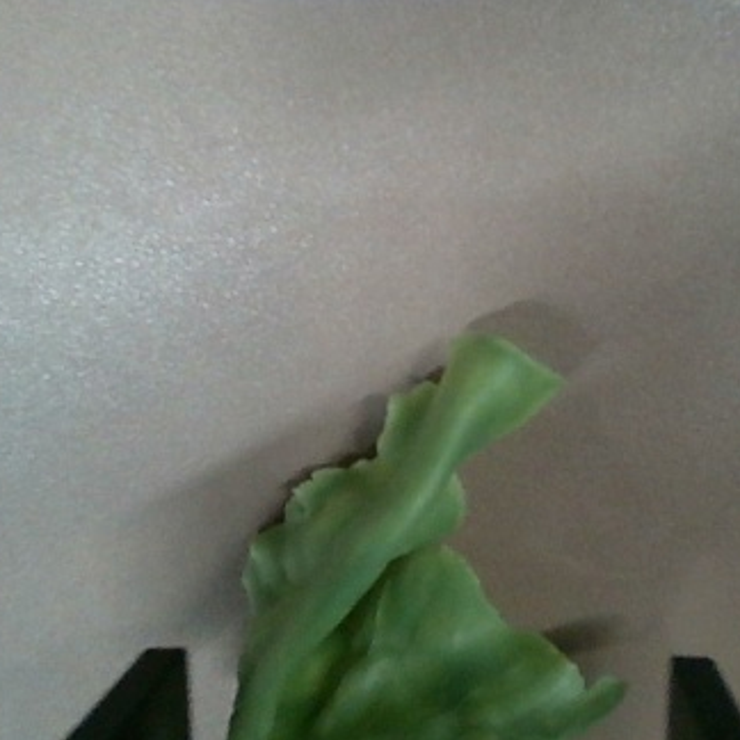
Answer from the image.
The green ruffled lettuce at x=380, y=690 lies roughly 1 inch from the fingertips.
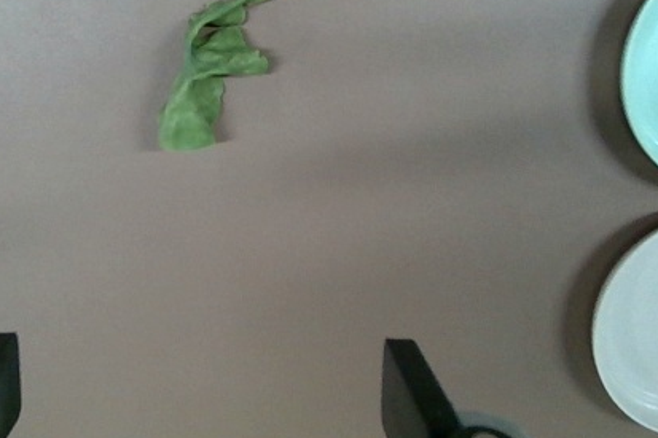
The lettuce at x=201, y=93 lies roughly 12 inches from the fingertips.
